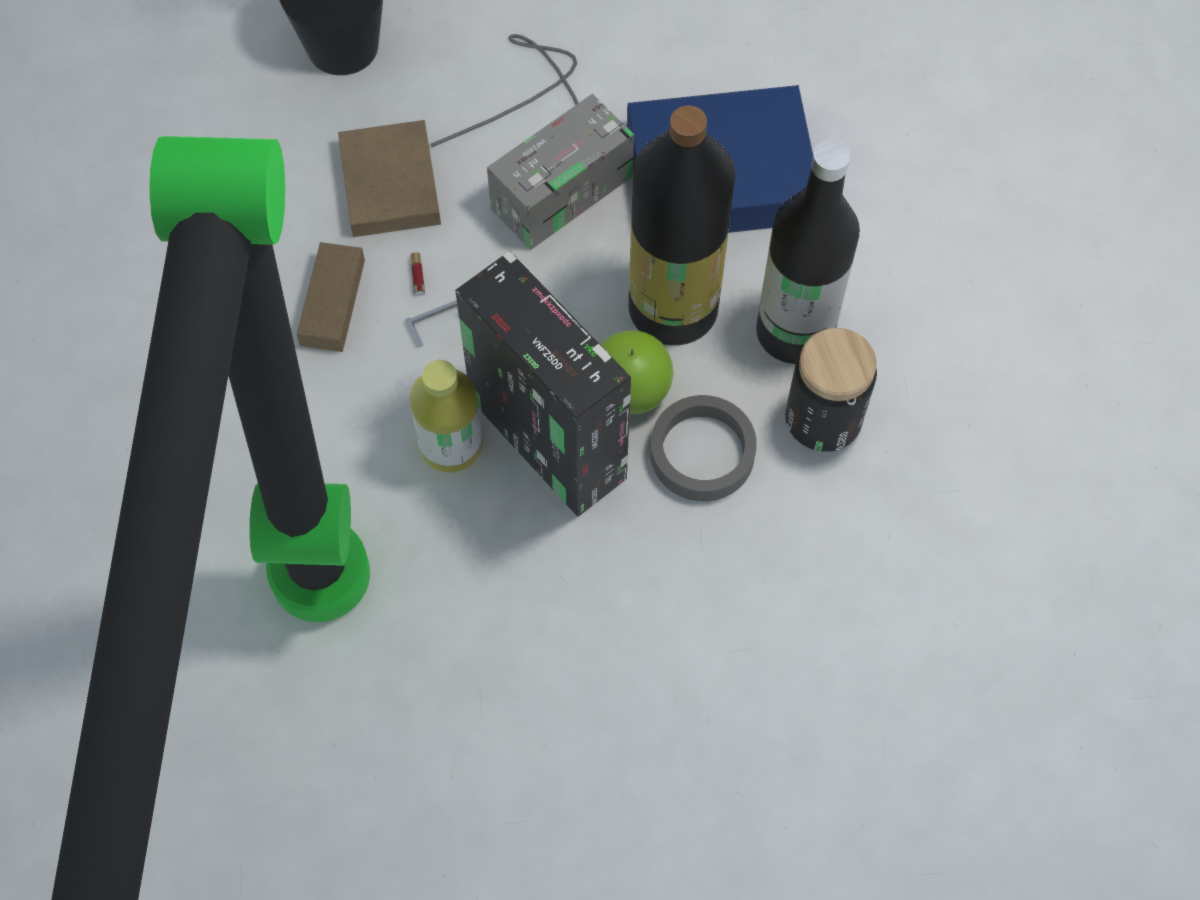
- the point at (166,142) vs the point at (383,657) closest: The point at (166,142).
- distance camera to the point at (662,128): 184 cm.
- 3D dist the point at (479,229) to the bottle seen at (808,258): 38 cm.
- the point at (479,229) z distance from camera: 184 cm.
